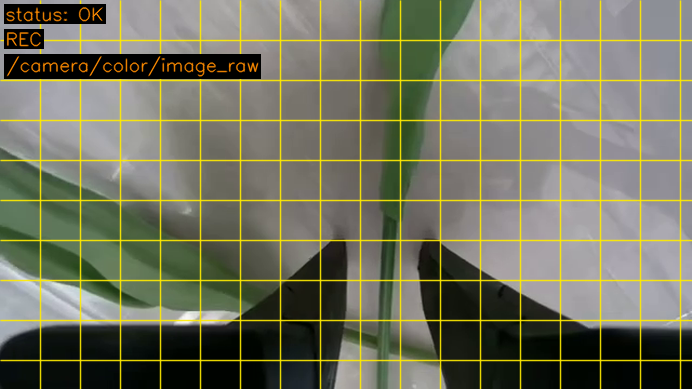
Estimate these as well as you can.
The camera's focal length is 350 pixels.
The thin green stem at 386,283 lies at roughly 4.2 inches from the camera.
